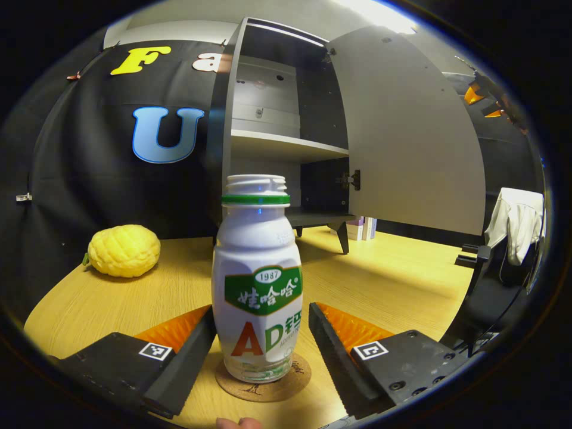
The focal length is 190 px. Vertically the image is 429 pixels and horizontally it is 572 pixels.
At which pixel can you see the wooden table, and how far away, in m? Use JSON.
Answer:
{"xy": [395, 286], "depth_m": 0.334}

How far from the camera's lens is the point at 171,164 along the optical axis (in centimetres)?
62.7

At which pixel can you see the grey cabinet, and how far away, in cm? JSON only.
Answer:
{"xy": [264, 119], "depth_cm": 62.1}

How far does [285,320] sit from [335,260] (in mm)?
422

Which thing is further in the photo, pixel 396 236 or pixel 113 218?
pixel 396 236

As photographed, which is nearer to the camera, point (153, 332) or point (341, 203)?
point (153, 332)

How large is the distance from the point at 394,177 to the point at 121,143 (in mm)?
911

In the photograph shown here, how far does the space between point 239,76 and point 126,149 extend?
0.560 metres

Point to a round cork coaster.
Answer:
(264, 393)

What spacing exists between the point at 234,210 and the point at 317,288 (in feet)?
1.010

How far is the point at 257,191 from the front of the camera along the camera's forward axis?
0.309 ft

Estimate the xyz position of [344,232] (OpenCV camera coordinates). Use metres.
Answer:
(0.169, 0.058, 0.526)

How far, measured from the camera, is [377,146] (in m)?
0.399

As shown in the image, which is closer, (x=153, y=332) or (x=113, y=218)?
(x=153, y=332)

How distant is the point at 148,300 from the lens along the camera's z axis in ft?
0.768

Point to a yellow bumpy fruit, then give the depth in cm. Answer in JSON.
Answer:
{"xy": [124, 250], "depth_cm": 26.3}

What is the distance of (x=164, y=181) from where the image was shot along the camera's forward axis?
62.1 cm

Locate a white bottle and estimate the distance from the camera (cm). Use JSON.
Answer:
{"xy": [257, 280], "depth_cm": 8.5}

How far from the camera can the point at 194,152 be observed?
2.218ft

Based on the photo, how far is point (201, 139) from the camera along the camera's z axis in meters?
0.687

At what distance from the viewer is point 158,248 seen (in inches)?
13.97

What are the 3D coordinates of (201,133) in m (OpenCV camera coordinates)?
(-0.348, -0.396, 0.681)
